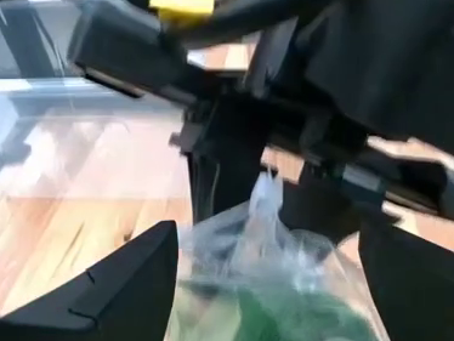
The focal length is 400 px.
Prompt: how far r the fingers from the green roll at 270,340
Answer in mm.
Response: 27 mm

